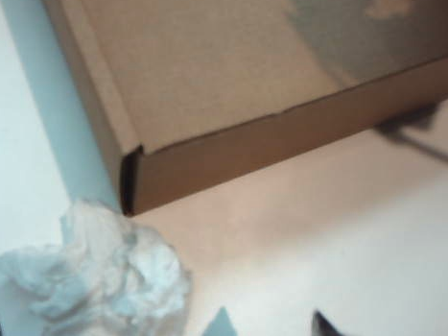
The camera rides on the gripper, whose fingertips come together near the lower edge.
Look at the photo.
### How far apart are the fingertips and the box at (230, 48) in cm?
Approx. 12.1 centimetres.

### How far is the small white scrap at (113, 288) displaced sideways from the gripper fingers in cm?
Left by 1.4 centimetres.

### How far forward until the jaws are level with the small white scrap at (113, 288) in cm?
Approx. 2.4 centimetres.

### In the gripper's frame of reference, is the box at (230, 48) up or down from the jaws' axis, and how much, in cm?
Up by 3.1 centimetres.

